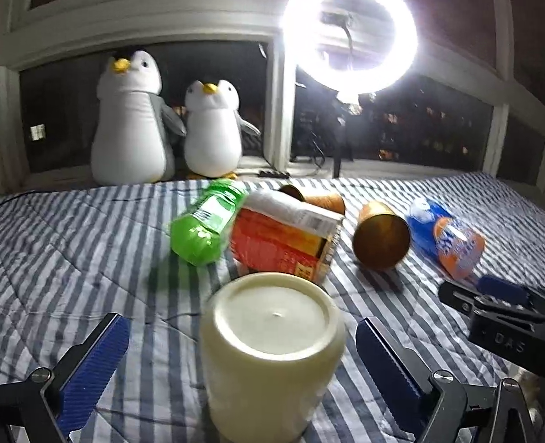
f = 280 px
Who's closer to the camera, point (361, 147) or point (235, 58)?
point (235, 58)
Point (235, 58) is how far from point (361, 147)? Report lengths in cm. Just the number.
41.3
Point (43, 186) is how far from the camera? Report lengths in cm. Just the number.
50.4
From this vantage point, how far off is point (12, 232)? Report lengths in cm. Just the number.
30.8
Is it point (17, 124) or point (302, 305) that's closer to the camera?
point (302, 305)
